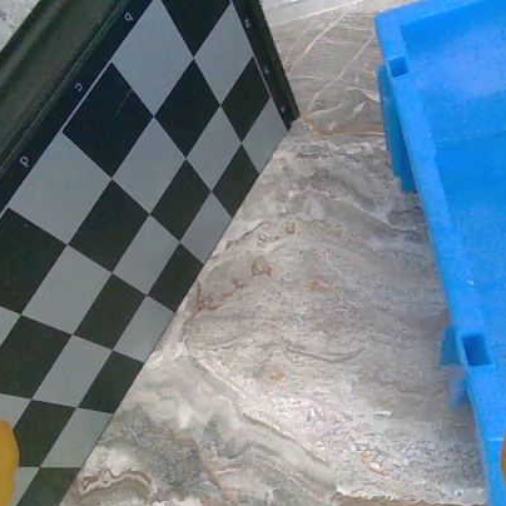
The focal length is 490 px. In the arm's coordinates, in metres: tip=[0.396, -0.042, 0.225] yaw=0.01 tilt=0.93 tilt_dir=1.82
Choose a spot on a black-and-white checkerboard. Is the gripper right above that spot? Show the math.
Black-and-white checkerboard: pixel (94, 211)
Going straight down, the gripper lands at: (368, 479)
Gap right in the picture ≈ -0.111 m
Gap up in the picture ≈ 0.121 m
Picture right, in the arm's axes = (cos(yaw), sin(yaw)) = (cos(0.01), sin(0.01)) = (1.000, 0.010)
Picture up, in the arm's axes = (-sin(yaw), cos(yaw)) = (-0.010, 1.000)
Move = gap right × picture right + gap up × picture up = -0.111 × (1.000, 0.010) + 0.121 × (-0.010, 1.000) = (-0.112, 0.120) m
Target = tip + move = (0.396, -0.042) + (-0.112, 0.120) = (0.284, 0.078) m
Length of the move = √((-0.112)² + 0.120²) = 0.164 m
Lined up (within 0.02 m)? 0.164 ≥ 0.02, so no
